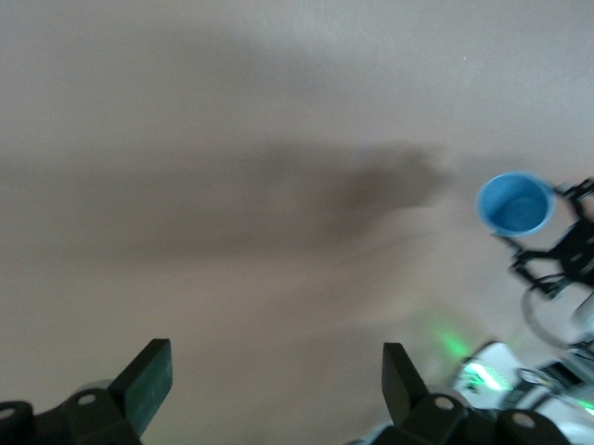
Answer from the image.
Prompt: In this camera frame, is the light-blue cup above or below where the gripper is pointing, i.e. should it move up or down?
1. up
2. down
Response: 1

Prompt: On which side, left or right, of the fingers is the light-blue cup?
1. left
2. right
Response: 2

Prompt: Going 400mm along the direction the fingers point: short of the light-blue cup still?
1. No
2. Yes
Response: 1

